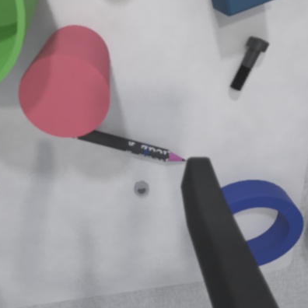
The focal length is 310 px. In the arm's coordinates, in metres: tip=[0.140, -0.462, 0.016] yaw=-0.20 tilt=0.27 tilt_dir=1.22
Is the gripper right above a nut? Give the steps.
Nut: pixel (143, 191)
Going straight down, the gripper lands at: (93, 111)
Error right in the image ≈ 0.041 m
Error up in the image ≈ -0.122 m
Image right, in the arm's axes = (cos(yaw), sin(yaw)) = (cos(-0.20), sin(-0.20)) = (0.980, -0.199)
Image up, in the arm's axes = (-sin(yaw), cos(yaw)) = (0.199, 0.980)
Move = error right × image right + error up × image up = 0.041 × (0.980, -0.199) + (-0.122) × (0.199, 0.980) = (0.016, -0.128) m
Target = tip + move = (0.140, -0.462) + (0.016, -0.128) = (0.156, -0.590) m
Length of the move = √(0.016² + (-0.128)²) = 0.129 m
Lined up (within 0.02 m)? 0.129 ≥ 0.02, so no
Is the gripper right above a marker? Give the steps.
Marker: pixel (130, 146)
Going straight down, the gripper lands at: (93, 111)
Error right in the image ≈ 0.027 m
Error up in the image ≈ -0.066 m
Image right, in the arm's axes = (cos(yaw), sin(yaw)) = (cos(-0.20), sin(-0.20)) = (0.980, -0.199)
Image up, in the arm's axes = (-sin(yaw), cos(yaw)) = (0.199, 0.980)
Move = error right × image right + error up × image up = 0.027 × (0.980, -0.199) + (-0.066) × (0.199, 0.980) = (0.013, -0.070) m
Target = tip + move = (0.140, -0.462) + (0.013, -0.070) = (0.153, -0.532) m
Length of the move = √(0.013² + (-0.070)²) = 0.071 m
Lined up (within 0.02 m)? 0.071 ≥ 0.02, so no
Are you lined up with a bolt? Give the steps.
Bolt: pixel (249, 60)
Going straight down, the gripper lands at: (93, 111)
Error right in the image ≈ 0.114 m
Error up in the image ≈ 0.010 m
Image right, in the arm's axes = (cos(yaw), sin(yaw)) = (cos(-0.20), sin(-0.20)) = (0.980, -0.199)
Image up, in the arm's axes = (-sin(yaw), cos(yaw)) = (0.199, 0.980)
Move = error right × image right + error up × image up = 0.114 × (0.980, -0.199) + 0.010 × (0.199, 0.980) = (0.114, -0.013) m
Target = tip + move = (0.140, -0.462) + (0.114, -0.013) = (0.254, -0.475) m
Length of the move = √(0.114² + (-0.013)²) = 0.115 m
Lined up (within 0.02 m)? 0.115 ≥ 0.02, so no
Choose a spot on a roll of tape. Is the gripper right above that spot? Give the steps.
Roll of tape: pixel (281, 225)
Going straight down, the gripper lands at: (93, 111)
Error right in the image ≈ 0.188 m
Error up in the image ≈ -0.166 m
Image right, in the arm's axes = (cos(yaw), sin(yaw)) = (cos(-0.20), sin(-0.20)) = (0.980, -0.199)
Image up, in the arm's axes = (-sin(yaw), cos(yaw)) = (0.199, 0.980)
Move = error right × image right + error up × image up = 0.188 × (0.980, -0.199) + (-0.166) × (0.199, 0.980) = (0.151, -0.200) m
Target = tip + move = (0.140, -0.462) + (0.151, -0.200) = (0.291, -0.662) m
Length of the move = √(0.151² + (-0.200)²) = 0.251 m
Lined up (within 0.02 m)? 0.251 ≥ 0.02, so no
